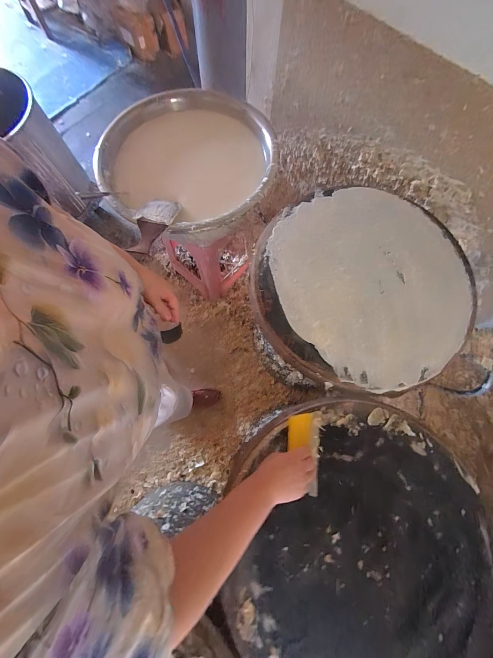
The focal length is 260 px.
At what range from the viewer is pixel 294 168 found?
1233 millimetres

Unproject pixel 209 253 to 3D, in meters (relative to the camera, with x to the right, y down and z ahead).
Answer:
(-0.162, -0.332, 1.122)

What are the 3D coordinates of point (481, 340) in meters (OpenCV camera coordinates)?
(0.649, 0.032, 0.709)

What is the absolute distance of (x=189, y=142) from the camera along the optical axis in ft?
2.931

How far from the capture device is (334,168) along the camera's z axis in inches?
42.27

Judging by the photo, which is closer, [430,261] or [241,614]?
[241,614]

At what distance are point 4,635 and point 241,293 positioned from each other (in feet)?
4.351

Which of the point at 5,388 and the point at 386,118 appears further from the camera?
the point at 386,118

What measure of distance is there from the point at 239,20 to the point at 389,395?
1.671m

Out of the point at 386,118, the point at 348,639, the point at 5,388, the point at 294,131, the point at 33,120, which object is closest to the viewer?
the point at 5,388

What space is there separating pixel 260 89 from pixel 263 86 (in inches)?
2.03

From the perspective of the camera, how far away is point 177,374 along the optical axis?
4.209 ft

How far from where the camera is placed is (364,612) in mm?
491

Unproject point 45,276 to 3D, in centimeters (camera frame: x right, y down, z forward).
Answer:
(-17.1, -4.5, 21.9)

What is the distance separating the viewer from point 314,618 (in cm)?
48.9

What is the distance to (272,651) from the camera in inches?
18.97

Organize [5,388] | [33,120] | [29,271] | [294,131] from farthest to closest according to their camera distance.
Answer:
[33,120]
[294,131]
[29,271]
[5,388]

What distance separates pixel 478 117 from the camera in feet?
2.139

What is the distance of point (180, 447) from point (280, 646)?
2.700 ft

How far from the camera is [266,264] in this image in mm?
709

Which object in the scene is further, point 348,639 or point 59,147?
point 59,147

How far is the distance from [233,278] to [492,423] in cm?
146.0

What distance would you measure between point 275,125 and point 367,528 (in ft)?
5.017
